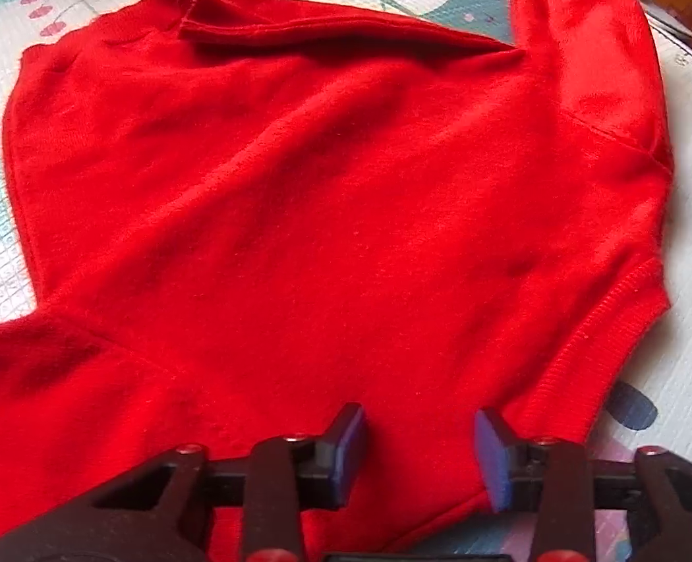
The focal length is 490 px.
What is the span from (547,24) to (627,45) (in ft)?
0.239

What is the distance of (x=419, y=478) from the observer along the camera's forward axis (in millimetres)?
154

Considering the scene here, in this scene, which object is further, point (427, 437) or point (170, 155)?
point (170, 155)

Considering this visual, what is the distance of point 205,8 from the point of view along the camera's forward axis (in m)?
0.264

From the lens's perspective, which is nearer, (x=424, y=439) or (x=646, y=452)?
(x=646, y=452)

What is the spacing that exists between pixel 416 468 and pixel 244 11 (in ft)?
0.929

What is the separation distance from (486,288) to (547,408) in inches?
2.19

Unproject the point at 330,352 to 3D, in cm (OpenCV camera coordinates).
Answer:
(-0.6, 2.6, 17.7)

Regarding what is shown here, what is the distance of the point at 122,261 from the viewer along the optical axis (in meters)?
0.187

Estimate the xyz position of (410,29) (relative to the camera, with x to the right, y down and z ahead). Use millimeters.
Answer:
(35, -156, 273)

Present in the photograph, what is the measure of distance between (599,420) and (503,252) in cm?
8.4

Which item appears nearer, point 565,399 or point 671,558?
point 671,558

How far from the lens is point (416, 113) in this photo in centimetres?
25.6

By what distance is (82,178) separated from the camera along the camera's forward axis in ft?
0.697

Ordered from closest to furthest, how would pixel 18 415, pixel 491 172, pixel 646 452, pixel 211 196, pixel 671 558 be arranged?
1. pixel 671 558
2. pixel 646 452
3. pixel 18 415
4. pixel 211 196
5. pixel 491 172

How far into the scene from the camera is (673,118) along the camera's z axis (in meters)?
0.319

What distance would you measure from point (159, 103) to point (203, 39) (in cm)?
5.4

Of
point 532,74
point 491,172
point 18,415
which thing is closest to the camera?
point 18,415

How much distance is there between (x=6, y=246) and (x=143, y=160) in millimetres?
81

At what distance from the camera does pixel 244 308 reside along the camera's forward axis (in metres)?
0.183

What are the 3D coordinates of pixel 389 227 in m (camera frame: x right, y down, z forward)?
(0.018, -0.023, 0.210)

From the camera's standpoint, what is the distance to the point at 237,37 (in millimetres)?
259

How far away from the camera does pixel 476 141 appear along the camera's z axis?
24.4 centimetres
